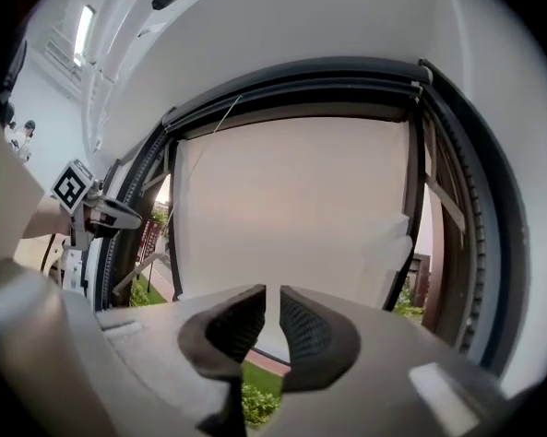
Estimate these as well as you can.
Let me know the depth of the surface at column 300, row 230.
~13.6 in
Let me know the depth of the screen at pixel column 291, row 204.
~13.8 in
Let me know the depth of the surface at column 161, row 111.
~18.6 in
Let me know the depth of the surface at column 284, row 233.
~14.3 in
Let me know the depth of the surface at column 366, row 297.
~11.1 in
